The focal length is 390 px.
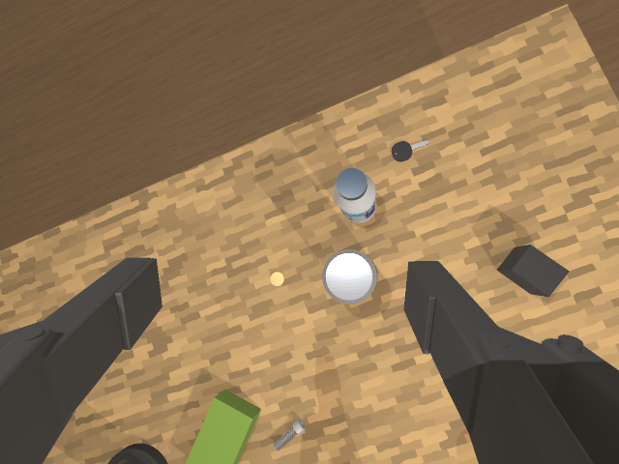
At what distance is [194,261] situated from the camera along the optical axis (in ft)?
1.80

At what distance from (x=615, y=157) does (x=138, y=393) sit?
68.6 centimetres

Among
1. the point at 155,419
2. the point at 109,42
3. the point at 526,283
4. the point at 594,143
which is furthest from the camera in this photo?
the point at 109,42

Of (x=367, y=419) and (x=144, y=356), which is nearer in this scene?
(x=367, y=419)

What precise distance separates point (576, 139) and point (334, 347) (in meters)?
0.39

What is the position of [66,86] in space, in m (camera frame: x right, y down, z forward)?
(-0.958, -0.573, 1.535)

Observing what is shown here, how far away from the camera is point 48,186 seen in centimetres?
150.5

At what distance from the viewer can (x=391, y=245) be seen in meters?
0.50

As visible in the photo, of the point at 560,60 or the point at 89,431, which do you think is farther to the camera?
the point at 89,431

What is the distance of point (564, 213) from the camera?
1.538 feet

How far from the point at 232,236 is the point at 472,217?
0.32 meters

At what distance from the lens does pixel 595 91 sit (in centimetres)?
47.6

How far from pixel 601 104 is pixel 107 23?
169.2 centimetres

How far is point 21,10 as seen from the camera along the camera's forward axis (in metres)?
1.61

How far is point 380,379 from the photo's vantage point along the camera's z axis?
0.49m

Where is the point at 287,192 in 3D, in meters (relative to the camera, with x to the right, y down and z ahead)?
(-0.030, -0.054, 0.534)

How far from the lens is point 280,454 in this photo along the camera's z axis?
0.50m

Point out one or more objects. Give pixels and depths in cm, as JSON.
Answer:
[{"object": "bottle", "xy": [355, 195], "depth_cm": 37.7}, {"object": "key", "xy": [405, 150], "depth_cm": 50.6}, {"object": "can", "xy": [349, 276], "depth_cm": 37.5}, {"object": "block", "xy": [533, 271], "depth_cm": 42.0}, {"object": "coin", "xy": [277, 278], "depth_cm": 52.3}, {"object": "bolt", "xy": [290, 434], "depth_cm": 48.9}]
